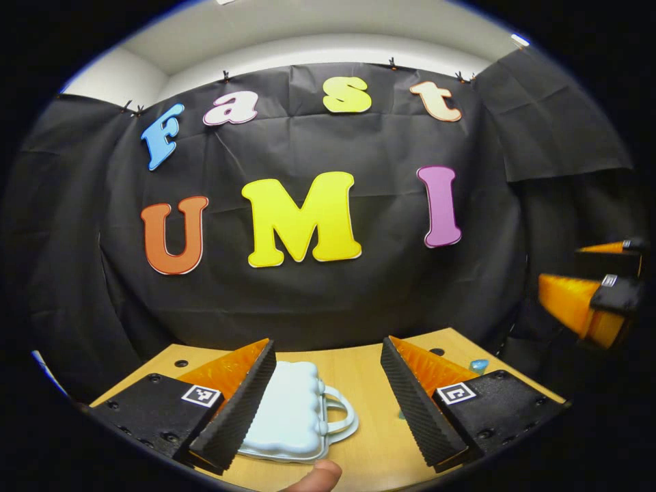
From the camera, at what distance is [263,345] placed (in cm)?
12.5

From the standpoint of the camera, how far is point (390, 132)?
0.629 meters

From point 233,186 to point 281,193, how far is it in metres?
0.162

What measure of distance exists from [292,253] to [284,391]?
0.421 meters

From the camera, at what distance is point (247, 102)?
0.599 m

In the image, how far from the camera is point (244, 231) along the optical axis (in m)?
0.609

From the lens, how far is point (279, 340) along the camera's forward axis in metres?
0.623

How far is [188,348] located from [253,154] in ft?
2.656

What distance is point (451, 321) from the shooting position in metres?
0.639

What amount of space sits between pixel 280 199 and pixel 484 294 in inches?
31.06

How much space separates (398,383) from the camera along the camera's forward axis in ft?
0.295

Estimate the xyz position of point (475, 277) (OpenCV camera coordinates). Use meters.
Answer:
(0.519, 0.123, 0.627)

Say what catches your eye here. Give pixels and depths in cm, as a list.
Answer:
- wooden table (361, 372): 48.1 cm
- pale blue suitcase (289, 410): 22.2 cm

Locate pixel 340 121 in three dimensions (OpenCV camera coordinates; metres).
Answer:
(0.041, -0.481, 0.623)

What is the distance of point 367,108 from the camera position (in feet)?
2.054
